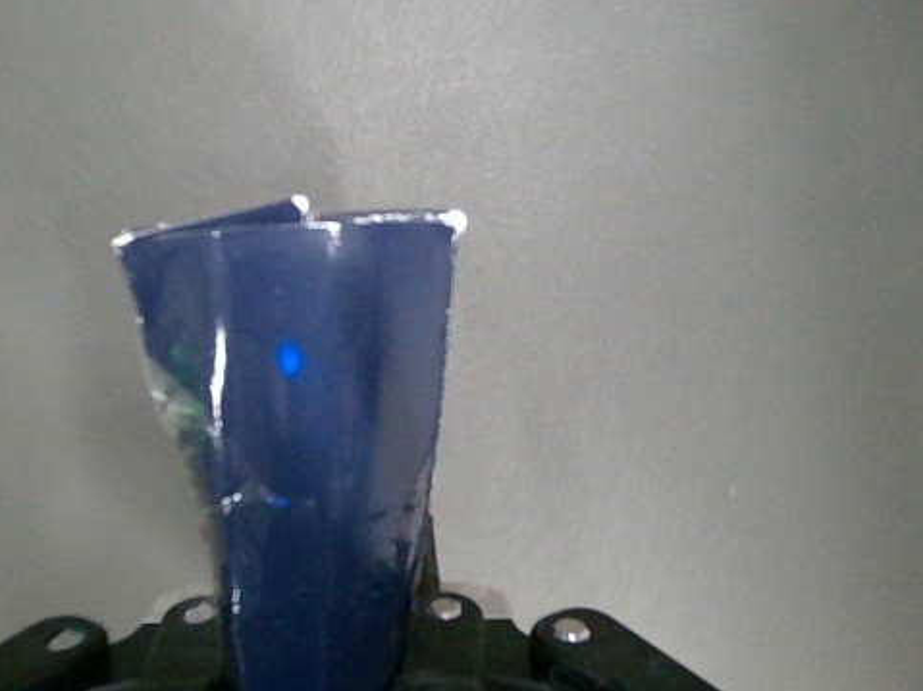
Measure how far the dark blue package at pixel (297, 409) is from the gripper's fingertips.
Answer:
7.3 centimetres
